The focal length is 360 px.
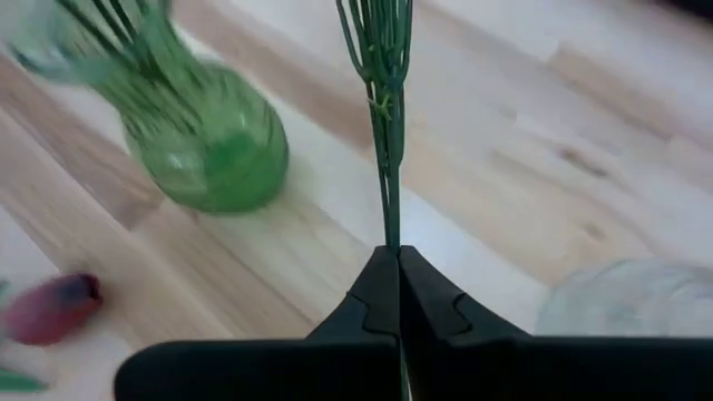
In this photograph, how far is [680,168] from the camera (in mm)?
215

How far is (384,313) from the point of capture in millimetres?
65

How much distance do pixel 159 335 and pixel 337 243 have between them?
0.11 metres

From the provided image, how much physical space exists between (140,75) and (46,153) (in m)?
0.19

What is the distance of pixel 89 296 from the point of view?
19.8 cm

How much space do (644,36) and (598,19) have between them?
32 millimetres

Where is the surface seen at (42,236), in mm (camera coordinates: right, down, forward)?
(-207, 22, 230)

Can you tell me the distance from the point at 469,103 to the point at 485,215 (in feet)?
0.26

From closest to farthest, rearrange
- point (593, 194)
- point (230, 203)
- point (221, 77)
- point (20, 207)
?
1. point (221, 77)
2. point (230, 203)
3. point (593, 194)
4. point (20, 207)

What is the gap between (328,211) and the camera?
0.726 ft

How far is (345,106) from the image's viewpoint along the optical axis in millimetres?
245

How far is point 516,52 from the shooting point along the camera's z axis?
0.819 feet

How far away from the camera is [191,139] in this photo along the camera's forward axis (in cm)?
15.5

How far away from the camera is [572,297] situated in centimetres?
19.6

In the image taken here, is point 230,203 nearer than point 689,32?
Yes

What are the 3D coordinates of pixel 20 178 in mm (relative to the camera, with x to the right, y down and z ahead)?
(-235, -16, 245)

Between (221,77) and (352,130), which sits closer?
(221,77)
